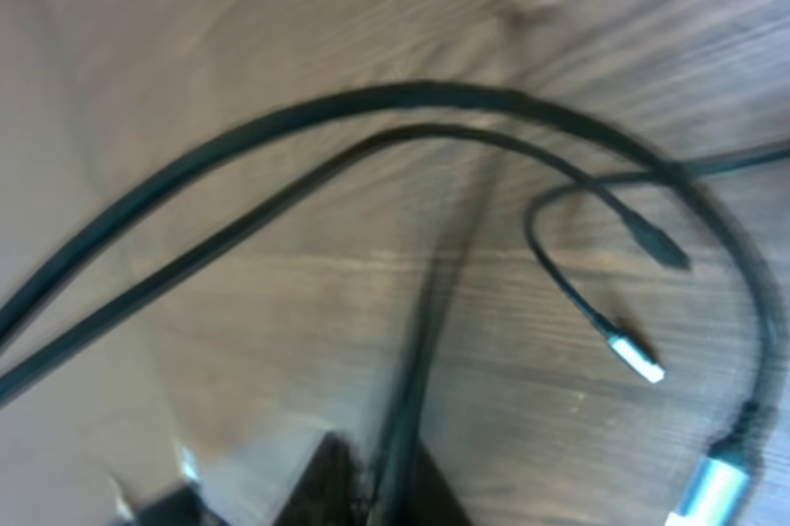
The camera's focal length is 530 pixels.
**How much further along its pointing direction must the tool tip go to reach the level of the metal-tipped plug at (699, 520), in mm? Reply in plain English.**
Along where the gripper points, the separation between its tips and the metal-tipped plug at (699, 520) is 117 millimetres.

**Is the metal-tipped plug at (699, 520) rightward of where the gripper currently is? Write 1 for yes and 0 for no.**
1

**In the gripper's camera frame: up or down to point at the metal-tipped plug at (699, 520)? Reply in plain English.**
In the wrist camera frame, the gripper points at the metal-tipped plug at (699, 520) by going down.

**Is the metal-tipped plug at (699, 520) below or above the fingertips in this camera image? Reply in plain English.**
In the camera image, the metal-tipped plug at (699, 520) is below the fingertips.

